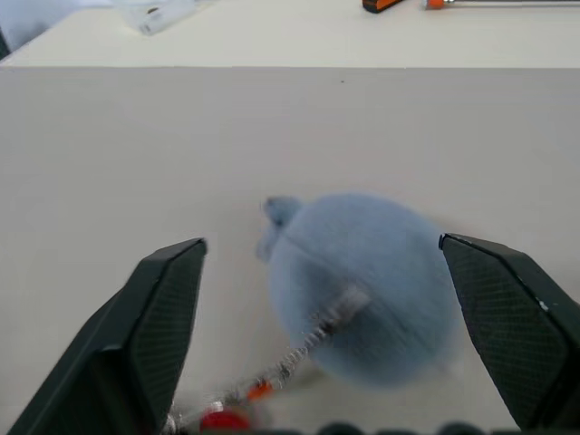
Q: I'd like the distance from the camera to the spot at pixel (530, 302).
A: 0.067 meters
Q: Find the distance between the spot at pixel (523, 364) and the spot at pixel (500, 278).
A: 0.017 meters
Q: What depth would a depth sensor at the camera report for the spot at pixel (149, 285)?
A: 0.071 meters
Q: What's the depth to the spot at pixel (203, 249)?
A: 0.104 meters
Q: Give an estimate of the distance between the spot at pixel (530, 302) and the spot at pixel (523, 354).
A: 0.011 meters
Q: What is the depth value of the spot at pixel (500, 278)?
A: 0.076 meters
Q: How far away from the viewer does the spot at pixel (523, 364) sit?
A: 0.069 meters
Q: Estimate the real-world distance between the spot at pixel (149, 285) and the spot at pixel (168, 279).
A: 0.005 meters
